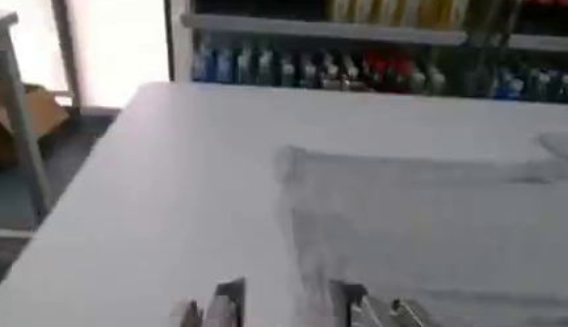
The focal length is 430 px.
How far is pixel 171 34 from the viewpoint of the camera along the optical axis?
1.286 metres

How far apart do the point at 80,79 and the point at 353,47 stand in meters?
1.322

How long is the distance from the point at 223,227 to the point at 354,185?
0.152 m

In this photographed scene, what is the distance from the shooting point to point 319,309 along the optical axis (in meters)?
0.310

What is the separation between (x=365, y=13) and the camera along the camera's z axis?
1366 mm

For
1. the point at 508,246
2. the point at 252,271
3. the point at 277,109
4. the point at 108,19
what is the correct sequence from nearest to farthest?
1. the point at 252,271
2. the point at 508,246
3. the point at 277,109
4. the point at 108,19

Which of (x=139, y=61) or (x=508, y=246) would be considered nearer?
(x=508, y=246)

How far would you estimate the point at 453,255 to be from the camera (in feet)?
1.218

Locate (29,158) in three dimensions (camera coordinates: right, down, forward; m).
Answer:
(-0.679, -0.014, 1.122)

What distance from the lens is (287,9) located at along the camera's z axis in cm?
137.6

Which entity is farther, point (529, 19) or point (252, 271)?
point (529, 19)

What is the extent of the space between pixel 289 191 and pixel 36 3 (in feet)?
6.543

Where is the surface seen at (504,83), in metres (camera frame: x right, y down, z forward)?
(0.742, -0.268, 1.504)

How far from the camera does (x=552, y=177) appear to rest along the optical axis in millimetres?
503

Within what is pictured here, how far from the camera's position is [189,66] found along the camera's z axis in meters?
1.496

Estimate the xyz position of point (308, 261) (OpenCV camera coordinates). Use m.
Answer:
(0.020, 0.080, 0.351)

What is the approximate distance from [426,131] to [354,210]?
222 mm

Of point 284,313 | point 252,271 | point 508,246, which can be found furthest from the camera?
point 508,246

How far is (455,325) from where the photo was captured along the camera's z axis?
30.4 centimetres

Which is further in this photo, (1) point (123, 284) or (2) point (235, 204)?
(2) point (235, 204)

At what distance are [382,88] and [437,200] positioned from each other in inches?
42.49

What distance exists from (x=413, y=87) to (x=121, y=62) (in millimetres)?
1351

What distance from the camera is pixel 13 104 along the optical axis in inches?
41.63
